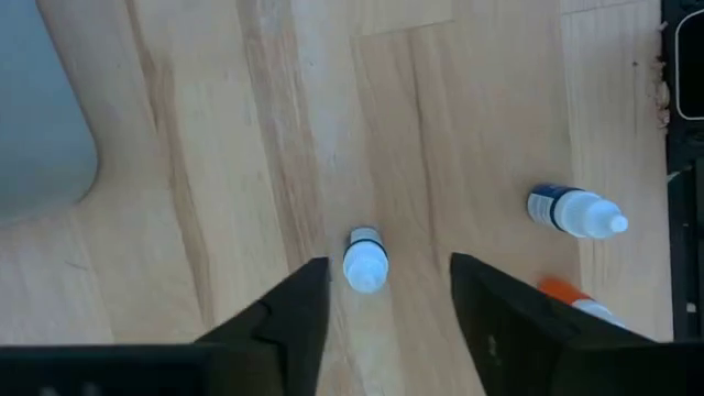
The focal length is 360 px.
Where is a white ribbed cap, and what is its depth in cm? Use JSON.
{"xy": [365, 263], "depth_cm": 12.4}
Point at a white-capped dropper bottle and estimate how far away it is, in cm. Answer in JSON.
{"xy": [565, 208], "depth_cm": 13.3}
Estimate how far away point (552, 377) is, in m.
0.061
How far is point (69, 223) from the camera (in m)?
0.159
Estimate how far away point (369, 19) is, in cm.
14.7
